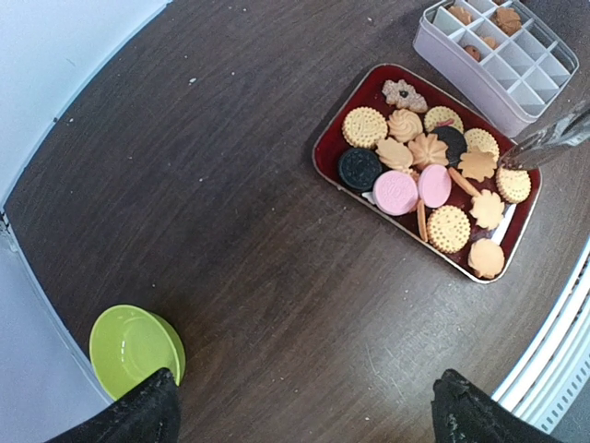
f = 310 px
[INFO] the small lime-green bowl seen at column 134, row 343 side-to-side offset: 192mm to the left
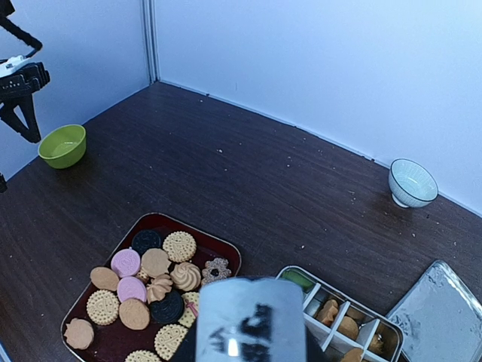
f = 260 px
[INFO] the dark red tray seen at column 114, row 341 side-to-side offset: 162mm to the left
